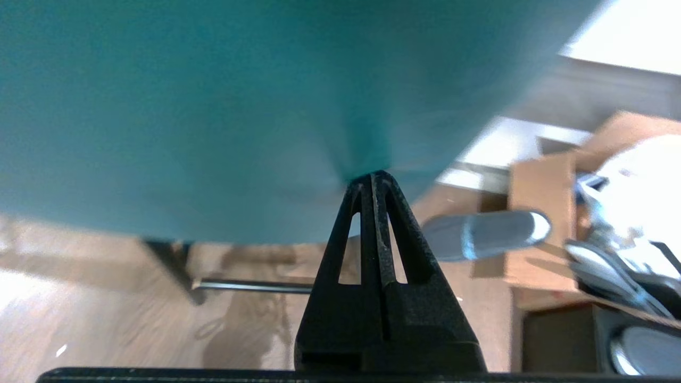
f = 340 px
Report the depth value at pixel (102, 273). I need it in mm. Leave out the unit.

824

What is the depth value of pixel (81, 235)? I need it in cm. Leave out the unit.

85.5

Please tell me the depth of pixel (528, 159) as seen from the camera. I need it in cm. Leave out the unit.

85.1

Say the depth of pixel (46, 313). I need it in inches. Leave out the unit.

31.0

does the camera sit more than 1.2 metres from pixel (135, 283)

No

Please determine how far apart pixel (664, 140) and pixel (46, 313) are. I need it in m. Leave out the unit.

1.317

